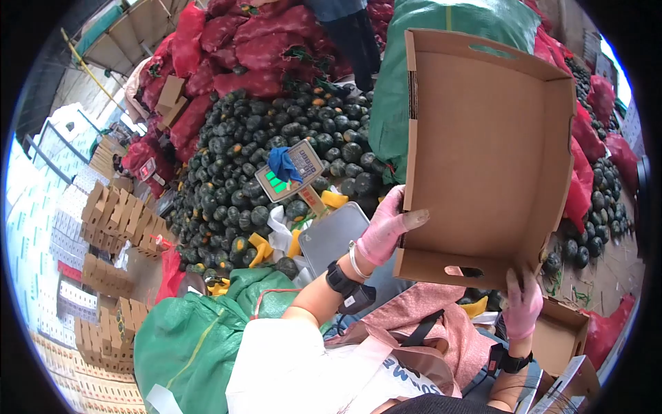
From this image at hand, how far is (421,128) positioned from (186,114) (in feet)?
6.69

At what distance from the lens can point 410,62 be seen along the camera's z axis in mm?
179

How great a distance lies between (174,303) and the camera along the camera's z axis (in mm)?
606

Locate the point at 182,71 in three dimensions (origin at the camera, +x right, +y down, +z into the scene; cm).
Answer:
(-129.3, -124.0, 124.7)

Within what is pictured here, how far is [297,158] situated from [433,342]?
0.72 meters

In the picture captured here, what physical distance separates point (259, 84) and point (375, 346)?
1.46 m

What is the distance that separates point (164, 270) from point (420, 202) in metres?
1.61

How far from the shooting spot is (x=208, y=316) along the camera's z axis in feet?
1.87

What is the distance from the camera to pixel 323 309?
337 millimetres

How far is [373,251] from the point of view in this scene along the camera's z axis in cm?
29.8

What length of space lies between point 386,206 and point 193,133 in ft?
6.43

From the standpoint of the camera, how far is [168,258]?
1.22m

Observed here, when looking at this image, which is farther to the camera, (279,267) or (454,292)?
(279,267)

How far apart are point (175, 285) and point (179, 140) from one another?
3.979ft

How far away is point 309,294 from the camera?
1.148 feet

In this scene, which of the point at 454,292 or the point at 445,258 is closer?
the point at 445,258

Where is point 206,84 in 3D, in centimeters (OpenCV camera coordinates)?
(-106.4, -111.2, 140.8)

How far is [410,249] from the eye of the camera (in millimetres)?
348

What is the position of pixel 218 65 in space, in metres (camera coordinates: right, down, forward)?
(-0.926, -1.237, 1.321)

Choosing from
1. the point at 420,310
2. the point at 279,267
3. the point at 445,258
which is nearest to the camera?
the point at 445,258

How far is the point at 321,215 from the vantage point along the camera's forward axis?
0.98 metres

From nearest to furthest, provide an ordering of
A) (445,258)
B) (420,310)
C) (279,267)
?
1. (445,258)
2. (420,310)
3. (279,267)
